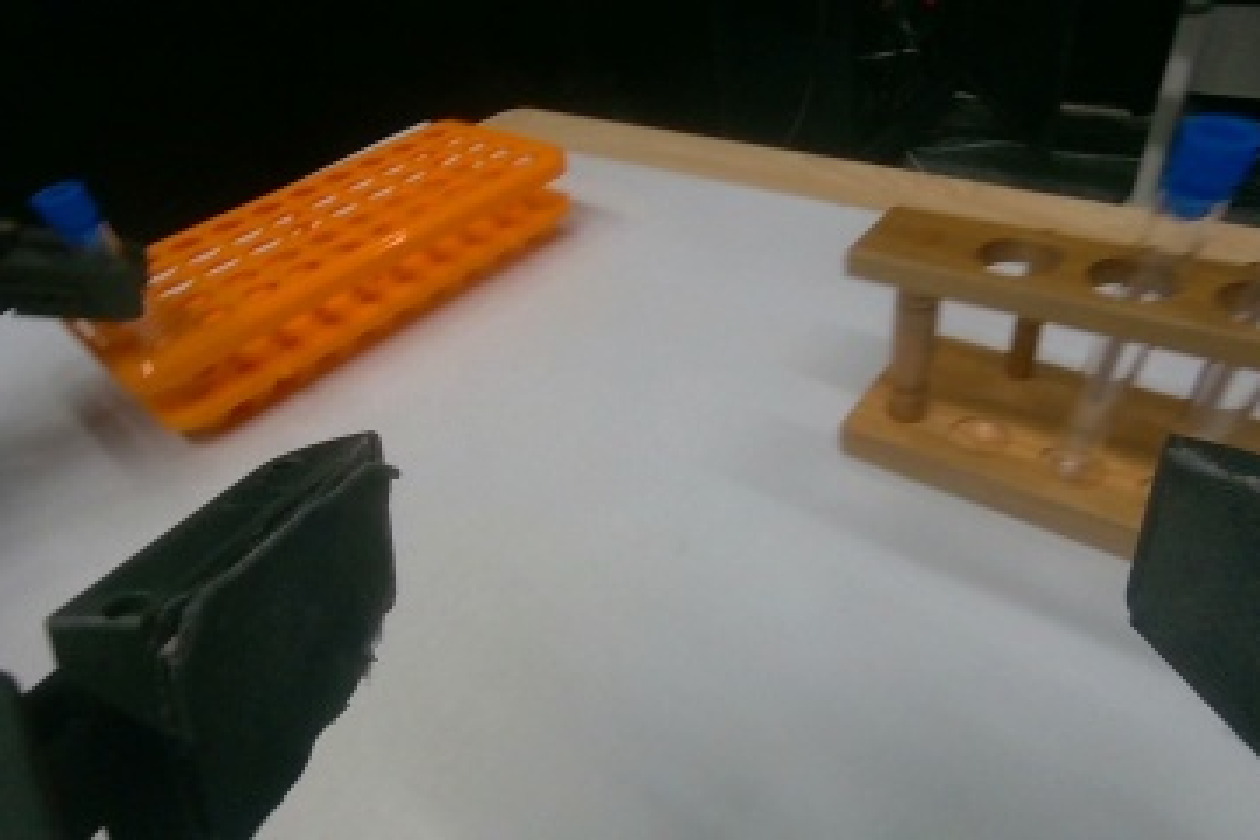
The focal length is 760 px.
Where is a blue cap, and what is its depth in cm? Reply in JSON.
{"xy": [1219, 138], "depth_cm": 17.2}
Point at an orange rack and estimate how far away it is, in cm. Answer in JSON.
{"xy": [302, 271], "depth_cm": 35.9}
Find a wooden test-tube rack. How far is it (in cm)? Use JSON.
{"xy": [957, 418], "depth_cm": 26.9}
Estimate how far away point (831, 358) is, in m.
0.328
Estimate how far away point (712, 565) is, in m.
0.253
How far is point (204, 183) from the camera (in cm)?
101.2
